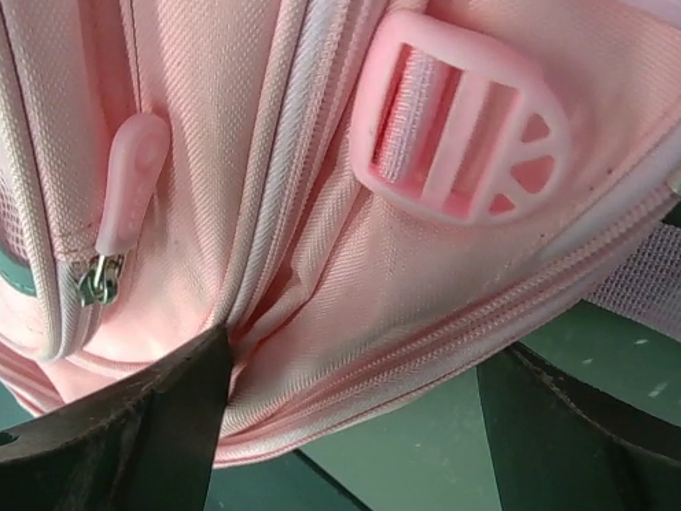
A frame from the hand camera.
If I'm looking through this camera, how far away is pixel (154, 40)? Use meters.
0.116 m
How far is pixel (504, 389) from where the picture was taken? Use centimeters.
11.7 cm
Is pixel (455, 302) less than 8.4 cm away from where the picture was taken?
no
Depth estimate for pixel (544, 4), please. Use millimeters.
88 mm
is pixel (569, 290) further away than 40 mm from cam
yes
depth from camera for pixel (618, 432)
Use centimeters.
7.6 cm
